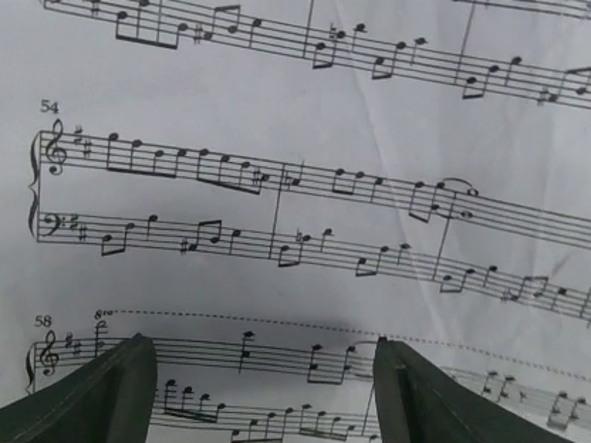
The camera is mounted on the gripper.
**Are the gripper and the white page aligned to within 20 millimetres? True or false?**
false

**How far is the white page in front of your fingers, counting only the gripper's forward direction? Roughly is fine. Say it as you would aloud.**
thirty-seven millimetres

